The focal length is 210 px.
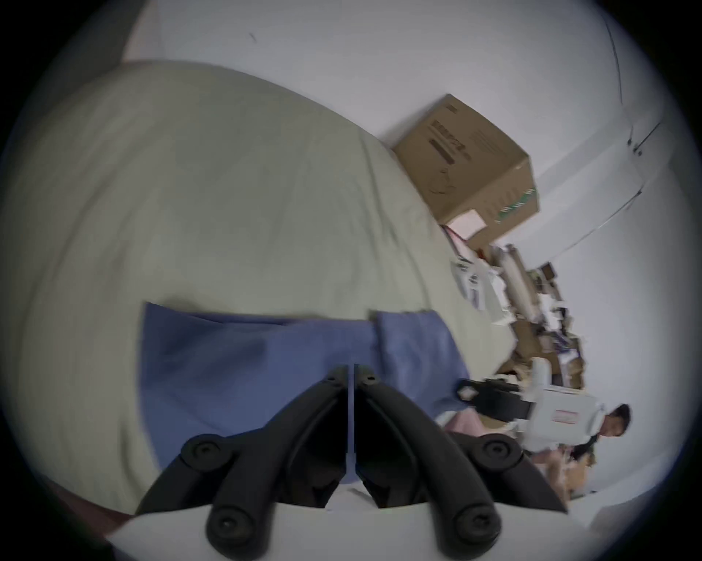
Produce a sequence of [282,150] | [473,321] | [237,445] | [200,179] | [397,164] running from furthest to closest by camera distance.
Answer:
1. [397,164]
2. [473,321]
3. [282,150]
4. [200,179]
5. [237,445]

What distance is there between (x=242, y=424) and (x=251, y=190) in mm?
288

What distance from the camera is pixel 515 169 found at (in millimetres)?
548

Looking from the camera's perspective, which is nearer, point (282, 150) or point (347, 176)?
point (282, 150)

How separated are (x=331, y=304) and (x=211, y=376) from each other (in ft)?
0.53

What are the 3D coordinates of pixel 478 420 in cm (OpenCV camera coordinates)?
(26.8, 29.4, 32.1)

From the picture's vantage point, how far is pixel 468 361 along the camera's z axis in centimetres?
42.4

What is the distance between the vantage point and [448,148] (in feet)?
2.54

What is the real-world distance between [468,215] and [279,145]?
2.555 feet

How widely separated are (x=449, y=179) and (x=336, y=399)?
957 mm

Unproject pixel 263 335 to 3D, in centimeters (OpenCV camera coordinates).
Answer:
(-8.3, 5.1, 18.2)

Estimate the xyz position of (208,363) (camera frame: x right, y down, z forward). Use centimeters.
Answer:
(-11.8, 6.9, 13.8)

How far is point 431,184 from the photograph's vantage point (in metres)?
0.84

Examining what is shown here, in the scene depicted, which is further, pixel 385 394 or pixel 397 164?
pixel 397 164

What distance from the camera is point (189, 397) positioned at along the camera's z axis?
114 millimetres

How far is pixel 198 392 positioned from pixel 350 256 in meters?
0.27

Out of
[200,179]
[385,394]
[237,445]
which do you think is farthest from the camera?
[200,179]

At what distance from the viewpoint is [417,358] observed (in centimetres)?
28.5

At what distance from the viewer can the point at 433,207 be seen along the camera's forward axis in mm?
833

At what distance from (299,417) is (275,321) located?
156 mm

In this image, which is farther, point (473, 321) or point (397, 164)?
point (397, 164)

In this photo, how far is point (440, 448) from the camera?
0.04 metres

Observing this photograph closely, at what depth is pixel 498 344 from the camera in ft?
2.12
